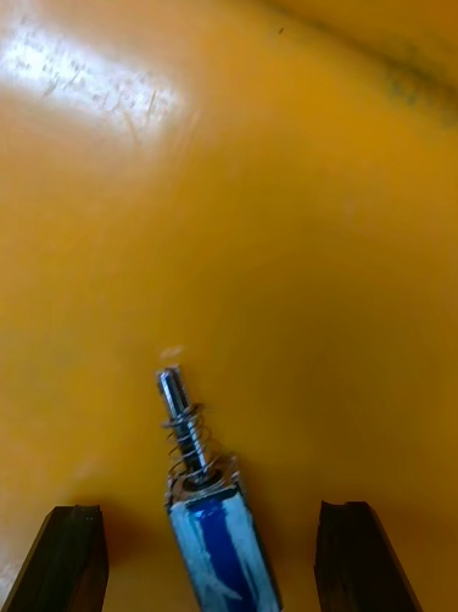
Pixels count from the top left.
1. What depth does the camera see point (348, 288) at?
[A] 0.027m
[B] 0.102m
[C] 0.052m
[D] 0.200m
[B]
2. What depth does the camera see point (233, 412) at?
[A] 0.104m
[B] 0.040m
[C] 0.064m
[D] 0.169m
[A]
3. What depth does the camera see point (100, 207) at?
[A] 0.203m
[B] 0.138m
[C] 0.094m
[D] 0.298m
[C]
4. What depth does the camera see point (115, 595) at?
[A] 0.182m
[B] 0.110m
[B]
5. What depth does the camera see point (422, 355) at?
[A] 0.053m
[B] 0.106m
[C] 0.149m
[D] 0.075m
[B]
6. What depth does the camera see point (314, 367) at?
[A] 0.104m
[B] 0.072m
[A]
